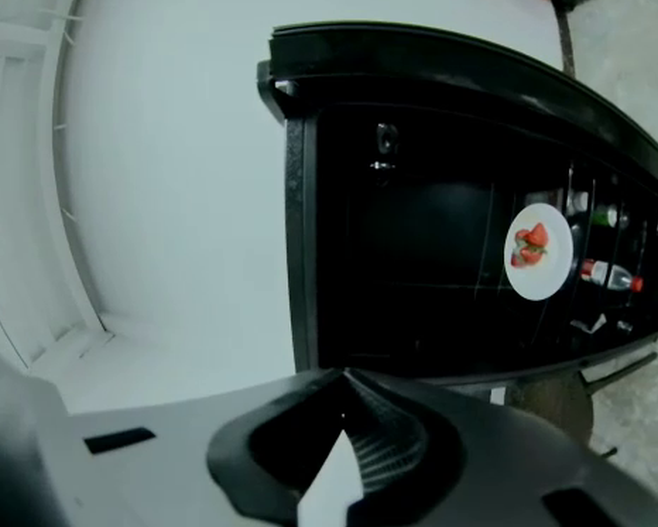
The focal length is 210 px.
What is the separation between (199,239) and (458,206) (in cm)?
92.6

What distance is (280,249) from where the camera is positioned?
79.6 centimetres

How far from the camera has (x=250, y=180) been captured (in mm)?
713

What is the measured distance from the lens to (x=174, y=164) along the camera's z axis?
2.357 feet

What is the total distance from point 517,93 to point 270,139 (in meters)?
0.71

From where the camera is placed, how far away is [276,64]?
13.2cm

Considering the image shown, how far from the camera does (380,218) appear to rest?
494 mm

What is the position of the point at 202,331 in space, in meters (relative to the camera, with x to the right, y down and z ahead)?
(-0.660, 0.352, 1.016)

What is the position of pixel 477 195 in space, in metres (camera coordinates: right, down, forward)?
(0.357, -0.164, 0.433)

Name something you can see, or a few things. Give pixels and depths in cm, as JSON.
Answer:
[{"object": "plate", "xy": [535, 252], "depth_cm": 24.3}, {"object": "fridge", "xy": [387, 209], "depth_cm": 48.5}]

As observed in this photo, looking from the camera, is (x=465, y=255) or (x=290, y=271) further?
(x=465, y=255)

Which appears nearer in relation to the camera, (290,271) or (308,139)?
(308,139)

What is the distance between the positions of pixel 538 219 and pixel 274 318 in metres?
0.94

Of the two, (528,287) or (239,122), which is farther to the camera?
(239,122)

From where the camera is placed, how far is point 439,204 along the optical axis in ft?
1.51

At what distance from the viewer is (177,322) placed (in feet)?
3.36

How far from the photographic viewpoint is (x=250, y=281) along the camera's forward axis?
0.86 m

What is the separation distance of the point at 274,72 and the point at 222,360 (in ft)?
4.21
